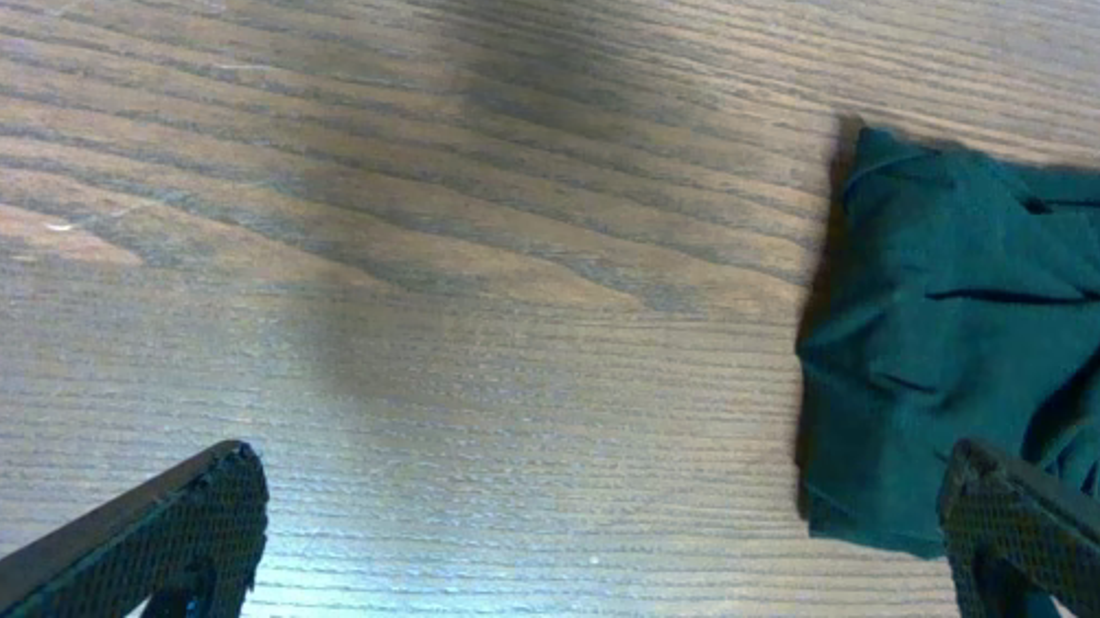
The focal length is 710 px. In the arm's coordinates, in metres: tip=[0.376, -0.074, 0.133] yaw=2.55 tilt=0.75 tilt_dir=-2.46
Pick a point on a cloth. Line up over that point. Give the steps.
Cloth: pixel (1055, 323)
Spot straight below the gripper: (471, 437)
Error right in the image: about 0.233 m
Error up in the image: about 0.044 m
Image right, in the arm's axes = (cos(yaw), sin(yaw)) = (cos(2.55), sin(2.55)) = (-0.830, 0.558)
Image up, in the arm's axes = (-sin(yaw), cos(yaw)) = (-0.558, -0.830)
Move = error right * image right + error up * image up = 0.233 * (-0.830, 0.558) + 0.044 * (-0.558, -0.830) = (-0.218, 0.093) m
Goal = tip + move = (0.376, -0.074) + (-0.218, 0.093) = (0.158, 0.019) m
Distance to move = sqrt((-0.218)^2 + 0.093^2) = 0.237 m
Lined up before the move (within 0.02 m)? 0.237 >= 0.02, so no
